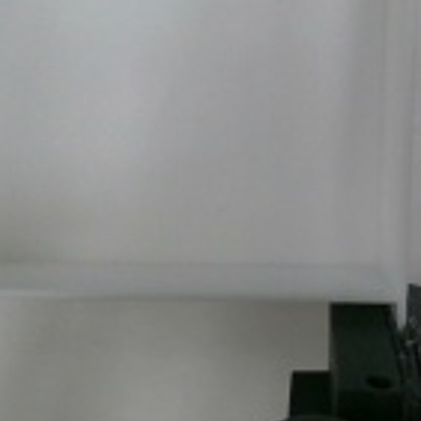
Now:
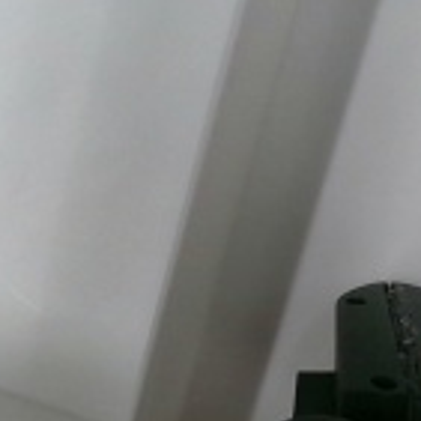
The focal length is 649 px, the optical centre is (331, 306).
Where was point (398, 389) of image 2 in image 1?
on the gripper
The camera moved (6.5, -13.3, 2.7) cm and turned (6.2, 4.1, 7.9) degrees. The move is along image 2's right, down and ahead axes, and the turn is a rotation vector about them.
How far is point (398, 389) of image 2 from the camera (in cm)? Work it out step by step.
Match in image 1: it moves with the camera, so can't triangulate
Estimated depth ≈ 8.5 cm
